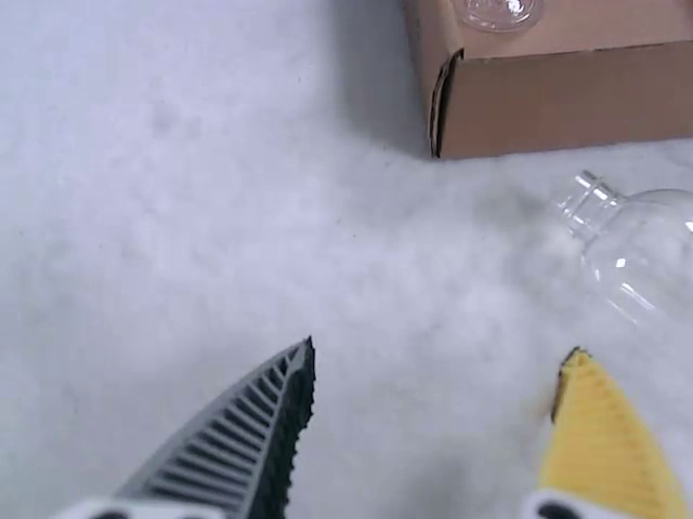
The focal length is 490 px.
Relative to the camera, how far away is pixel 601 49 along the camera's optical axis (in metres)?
0.131

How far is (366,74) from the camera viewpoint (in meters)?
0.198

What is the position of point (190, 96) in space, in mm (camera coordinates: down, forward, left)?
(-67, 201, 65)

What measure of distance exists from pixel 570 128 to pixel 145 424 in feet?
0.559

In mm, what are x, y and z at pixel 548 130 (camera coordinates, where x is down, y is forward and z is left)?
(-44, 166, -68)

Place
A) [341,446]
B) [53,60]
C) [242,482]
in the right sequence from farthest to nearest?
[53,60] > [341,446] > [242,482]

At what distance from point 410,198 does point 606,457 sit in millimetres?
112

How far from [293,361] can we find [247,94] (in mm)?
129

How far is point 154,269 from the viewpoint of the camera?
6.90 inches

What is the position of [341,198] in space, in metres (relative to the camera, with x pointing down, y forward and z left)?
(-0.023, 0.179, 0.003)

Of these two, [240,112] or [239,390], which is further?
[240,112]

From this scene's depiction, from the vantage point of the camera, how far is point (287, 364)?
111mm

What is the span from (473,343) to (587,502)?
85mm

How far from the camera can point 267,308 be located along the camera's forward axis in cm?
16.7

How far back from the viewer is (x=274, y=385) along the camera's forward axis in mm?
106

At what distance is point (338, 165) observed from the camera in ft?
0.604

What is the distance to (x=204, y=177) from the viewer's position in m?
0.187

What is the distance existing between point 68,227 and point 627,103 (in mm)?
198

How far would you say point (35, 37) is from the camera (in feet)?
0.719

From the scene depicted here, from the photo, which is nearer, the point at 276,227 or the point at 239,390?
the point at 239,390

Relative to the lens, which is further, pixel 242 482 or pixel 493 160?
pixel 493 160

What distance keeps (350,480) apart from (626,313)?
0.103m

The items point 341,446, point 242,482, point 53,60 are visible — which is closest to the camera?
point 242,482
